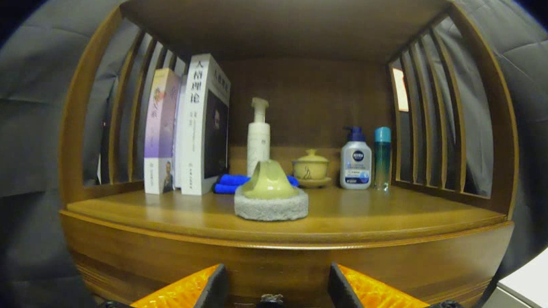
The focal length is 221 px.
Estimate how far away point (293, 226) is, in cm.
18.3
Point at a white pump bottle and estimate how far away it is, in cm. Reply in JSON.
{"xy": [258, 136], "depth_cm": 39.7}
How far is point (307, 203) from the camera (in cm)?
21.2
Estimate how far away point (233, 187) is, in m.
0.339
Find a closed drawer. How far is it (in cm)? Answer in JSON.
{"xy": [277, 278], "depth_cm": 15.3}
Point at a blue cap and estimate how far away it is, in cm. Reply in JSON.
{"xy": [355, 135], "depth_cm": 40.7}
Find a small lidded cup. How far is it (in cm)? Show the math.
Pixel: (310, 169)
Edges: (293, 170), (328, 167)
Size in the image = √((328 - 293)² + (170 - 167)²) = 35 px
Actual size ≈ 6.7 cm
Distance from the camera = focal length · actual size / size in the image = 221 · 6.7 / 35 = 42.3 cm
